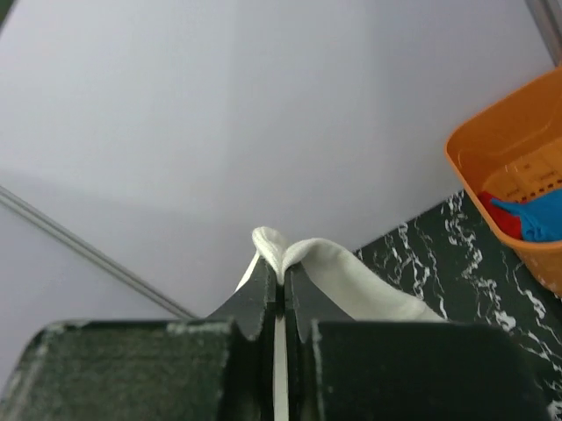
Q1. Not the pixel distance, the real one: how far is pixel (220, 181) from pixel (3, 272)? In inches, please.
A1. 22.7 in

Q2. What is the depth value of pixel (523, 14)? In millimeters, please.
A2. 602 mm

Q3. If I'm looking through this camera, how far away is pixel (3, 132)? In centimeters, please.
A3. 79.7 cm

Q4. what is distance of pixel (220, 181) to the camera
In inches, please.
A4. 33.5 in

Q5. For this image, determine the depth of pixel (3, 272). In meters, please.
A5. 0.835 m

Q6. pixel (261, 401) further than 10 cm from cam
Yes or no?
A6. No

